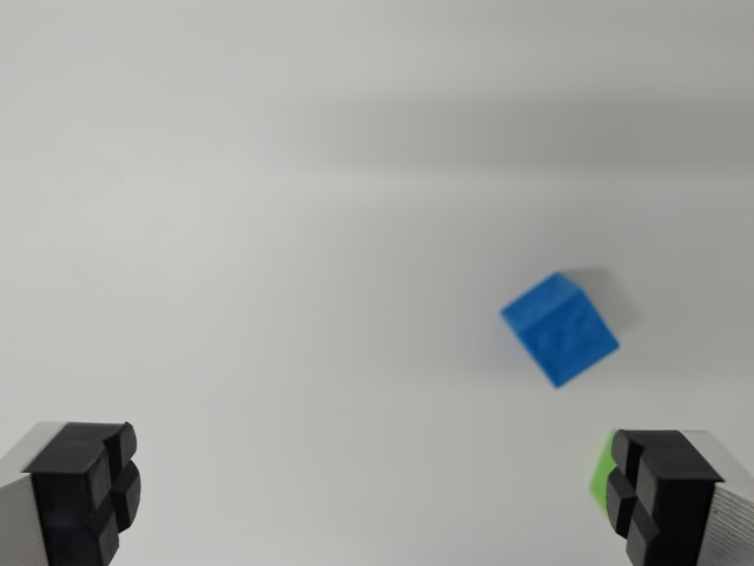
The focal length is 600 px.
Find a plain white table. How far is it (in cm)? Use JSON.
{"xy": [295, 212], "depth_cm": 44.5}
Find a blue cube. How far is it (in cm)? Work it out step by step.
Location: (560, 328)
Edges: (532, 287), (587, 366)
Apparent span = √((587 - 532)² + (366 - 287)²) = 96 px
Physical span ≈ 7.1 cm
Distance = focal length × physical span / apparent span = 600 × 7.1 / 96 = 44.4 cm
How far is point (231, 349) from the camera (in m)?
0.468
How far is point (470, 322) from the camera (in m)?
0.467
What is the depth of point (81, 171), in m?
0.436
